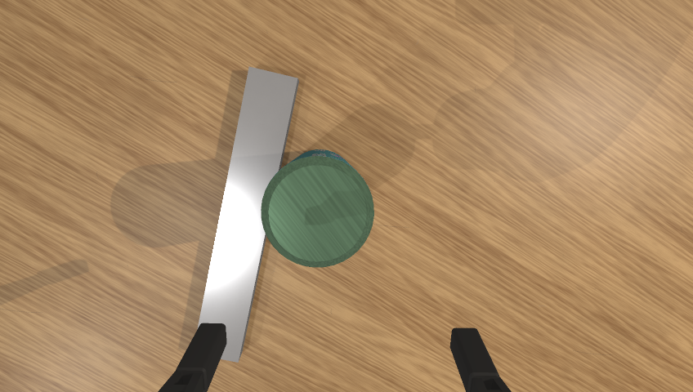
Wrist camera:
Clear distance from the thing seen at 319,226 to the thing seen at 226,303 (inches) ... 0.2
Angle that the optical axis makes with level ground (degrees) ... 82
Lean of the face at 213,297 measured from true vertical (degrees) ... 90
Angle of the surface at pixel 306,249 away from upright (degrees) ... 90
